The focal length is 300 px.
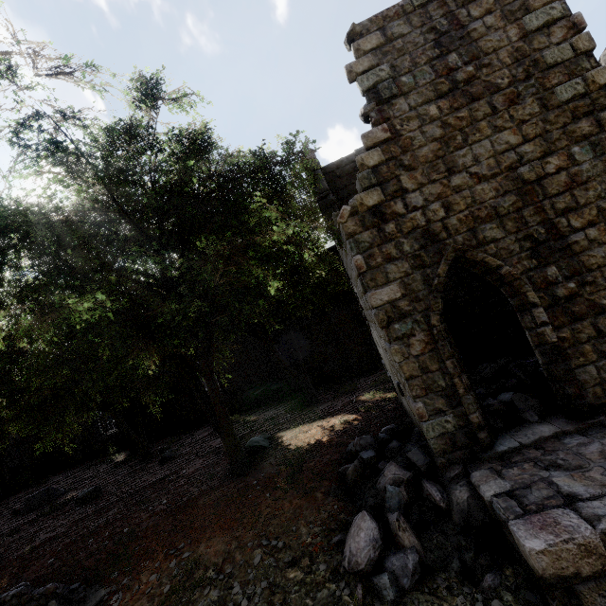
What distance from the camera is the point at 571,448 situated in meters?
5.42

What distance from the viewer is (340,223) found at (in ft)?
22.4

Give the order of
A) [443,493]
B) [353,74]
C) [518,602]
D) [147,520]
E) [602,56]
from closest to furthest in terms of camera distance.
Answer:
[518,602], [443,493], [353,74], [147,520], [602,56]

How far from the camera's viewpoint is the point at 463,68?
6.52 m

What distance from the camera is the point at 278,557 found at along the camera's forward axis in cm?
623

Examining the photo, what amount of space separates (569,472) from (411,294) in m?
3.87

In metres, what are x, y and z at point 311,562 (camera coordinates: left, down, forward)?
(-0.17, 5.06, 5.89)

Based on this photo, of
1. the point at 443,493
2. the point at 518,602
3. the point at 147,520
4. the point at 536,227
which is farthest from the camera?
the point at 147,520

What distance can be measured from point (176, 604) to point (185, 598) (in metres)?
0.36

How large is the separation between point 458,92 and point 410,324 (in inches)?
200

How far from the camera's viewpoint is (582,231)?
6.04m

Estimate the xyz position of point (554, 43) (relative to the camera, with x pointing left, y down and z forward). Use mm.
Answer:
(-5195, -5371, 6262)

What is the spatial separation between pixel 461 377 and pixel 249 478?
6781 millimetres

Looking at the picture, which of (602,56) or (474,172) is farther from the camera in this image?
(602,56)

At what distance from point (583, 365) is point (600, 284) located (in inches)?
64.3

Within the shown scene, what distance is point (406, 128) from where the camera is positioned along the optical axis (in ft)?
21.8

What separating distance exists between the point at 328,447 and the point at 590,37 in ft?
37.9

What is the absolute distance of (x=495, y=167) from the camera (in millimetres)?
6332

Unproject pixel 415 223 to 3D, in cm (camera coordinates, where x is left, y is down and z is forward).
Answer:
(-242, -170, 653)

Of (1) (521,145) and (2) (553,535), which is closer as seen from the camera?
(2) (553,535)

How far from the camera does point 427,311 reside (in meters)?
6.41

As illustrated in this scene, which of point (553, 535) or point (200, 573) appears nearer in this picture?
point (553, 535)

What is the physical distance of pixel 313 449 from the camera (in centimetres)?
955
